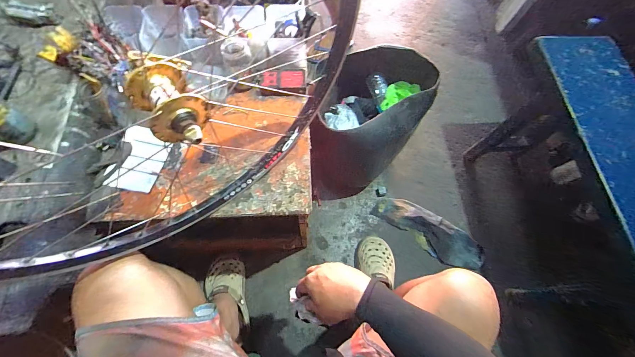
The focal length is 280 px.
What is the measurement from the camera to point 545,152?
3.483 feet

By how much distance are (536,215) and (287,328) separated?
3.147ft

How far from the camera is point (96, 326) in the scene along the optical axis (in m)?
0.425

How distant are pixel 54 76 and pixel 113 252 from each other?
0.431 meters

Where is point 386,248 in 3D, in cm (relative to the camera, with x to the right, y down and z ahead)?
(23.6, 24.0, 96.8)

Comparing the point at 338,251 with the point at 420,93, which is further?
the point at 338,251

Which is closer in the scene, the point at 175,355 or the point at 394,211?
the point at 175,355

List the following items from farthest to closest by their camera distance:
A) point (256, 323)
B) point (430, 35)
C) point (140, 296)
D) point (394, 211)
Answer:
point (430, 35) > point (394, 211) > point (256, 323) > point (140, 296)

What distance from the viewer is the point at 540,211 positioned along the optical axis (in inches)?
40.17

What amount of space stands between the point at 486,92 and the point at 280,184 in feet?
3.648

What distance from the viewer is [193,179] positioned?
0.586 m

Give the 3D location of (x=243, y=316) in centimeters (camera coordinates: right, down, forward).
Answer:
(-22.4, 42.2, 86.5)

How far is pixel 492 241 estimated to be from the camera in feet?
3.994

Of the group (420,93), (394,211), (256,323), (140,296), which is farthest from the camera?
(394,211)

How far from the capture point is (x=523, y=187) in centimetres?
110.2

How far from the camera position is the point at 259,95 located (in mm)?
672

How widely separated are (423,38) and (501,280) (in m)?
1.193

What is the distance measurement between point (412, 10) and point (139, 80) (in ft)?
5.267

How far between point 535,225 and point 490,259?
33.2 centimetres

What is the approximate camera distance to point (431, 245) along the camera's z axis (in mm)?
1021

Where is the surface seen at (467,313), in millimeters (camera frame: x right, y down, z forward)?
(244, 220, 462)

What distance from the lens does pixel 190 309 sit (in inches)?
21.63
